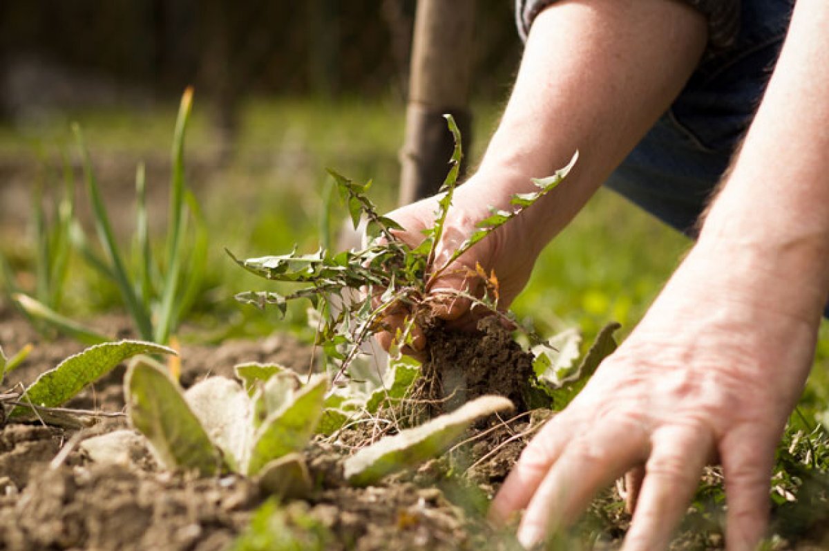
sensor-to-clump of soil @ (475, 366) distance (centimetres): 79.2
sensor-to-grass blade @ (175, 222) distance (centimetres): 116.9
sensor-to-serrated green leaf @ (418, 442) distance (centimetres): 68.7
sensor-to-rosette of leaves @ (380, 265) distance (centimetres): 78.7
